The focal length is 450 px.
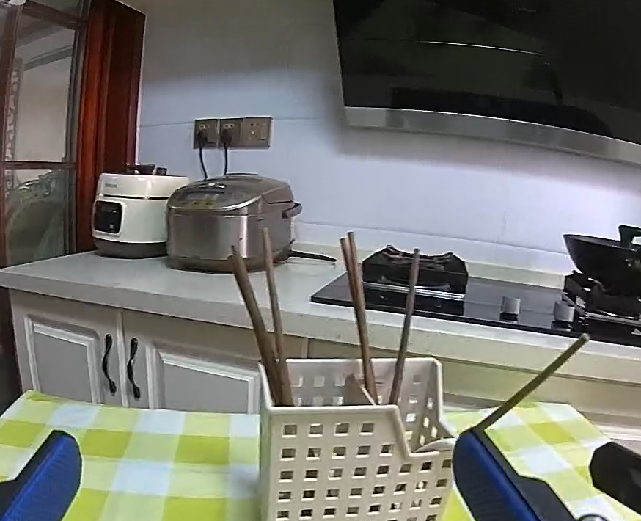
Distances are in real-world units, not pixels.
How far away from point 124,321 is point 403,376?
64.7 cm

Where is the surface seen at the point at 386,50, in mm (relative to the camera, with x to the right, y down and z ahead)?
(168, -502, 999)

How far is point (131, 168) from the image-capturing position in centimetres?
115.5

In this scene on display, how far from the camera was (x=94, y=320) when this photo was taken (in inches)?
33.13

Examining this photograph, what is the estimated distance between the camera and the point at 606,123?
36.60 inches

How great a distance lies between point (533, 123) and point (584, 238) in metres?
0.313

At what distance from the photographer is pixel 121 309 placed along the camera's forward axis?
0.812 metres

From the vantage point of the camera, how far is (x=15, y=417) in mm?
442

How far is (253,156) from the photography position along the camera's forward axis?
1320 millimetres

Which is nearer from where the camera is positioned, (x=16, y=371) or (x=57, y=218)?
(x=16, y=371)

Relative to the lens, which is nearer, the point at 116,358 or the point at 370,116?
the point at 116,358

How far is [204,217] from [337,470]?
756mm

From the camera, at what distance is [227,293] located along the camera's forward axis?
797 mm

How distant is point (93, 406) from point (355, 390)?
0.360 meters

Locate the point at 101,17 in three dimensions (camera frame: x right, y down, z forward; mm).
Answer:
(-708, -856, 1255)

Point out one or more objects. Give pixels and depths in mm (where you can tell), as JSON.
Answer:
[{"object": "white perforated utensil basket", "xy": [354, 471], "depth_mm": 280}, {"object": "gas hob", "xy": [512, 295]}, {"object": "kitchen counter", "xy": [160, 284], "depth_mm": 841}]

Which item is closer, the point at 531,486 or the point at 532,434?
the point at 531,486

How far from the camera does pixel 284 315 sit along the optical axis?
0.701 m
